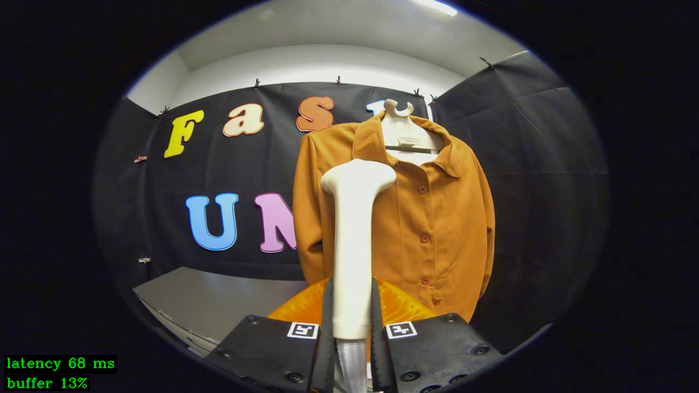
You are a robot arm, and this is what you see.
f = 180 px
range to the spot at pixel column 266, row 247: 74.8 cm
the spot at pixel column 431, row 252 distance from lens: 29.5 cm
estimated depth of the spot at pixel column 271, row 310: 26.1 cm
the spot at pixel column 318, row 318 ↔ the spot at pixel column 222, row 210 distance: 84.5 cm
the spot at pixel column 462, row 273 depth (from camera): 30.3 cm
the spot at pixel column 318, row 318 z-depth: 7.8 cm
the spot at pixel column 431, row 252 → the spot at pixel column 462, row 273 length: 11.1 cm
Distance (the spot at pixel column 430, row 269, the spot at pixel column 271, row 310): 32.1 cm
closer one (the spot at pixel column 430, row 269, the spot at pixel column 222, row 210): The spot at pixel column 430, row 269
